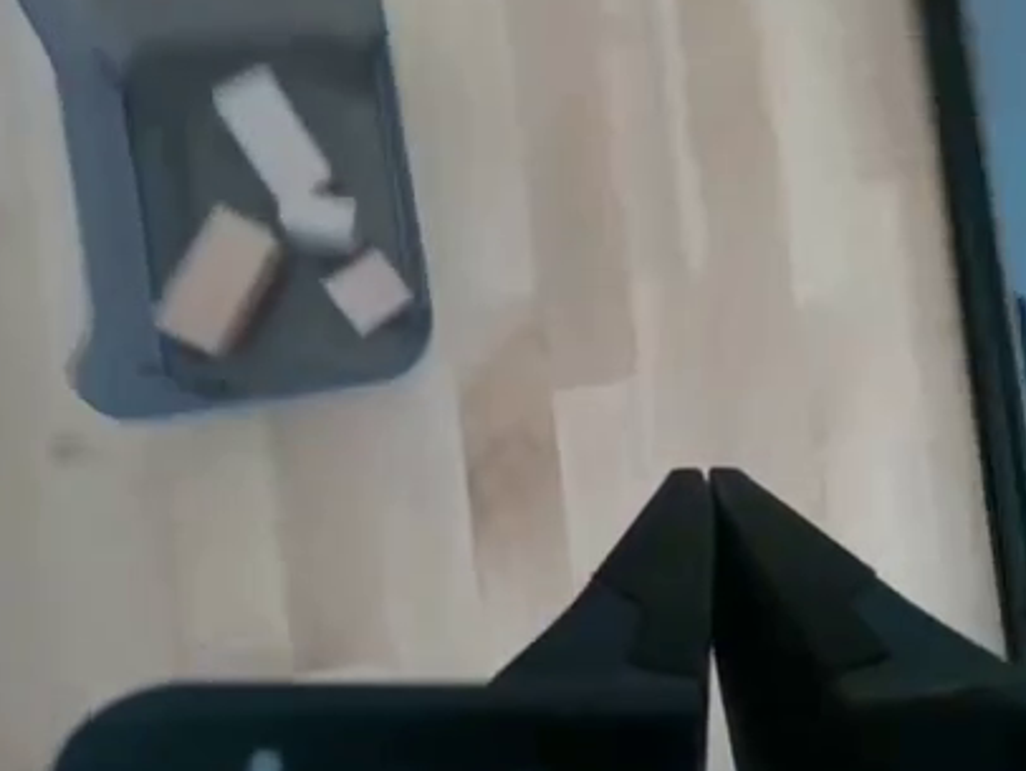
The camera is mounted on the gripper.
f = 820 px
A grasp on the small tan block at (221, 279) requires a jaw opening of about 4 centimetres.
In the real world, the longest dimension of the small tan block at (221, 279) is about 6 centimetres.
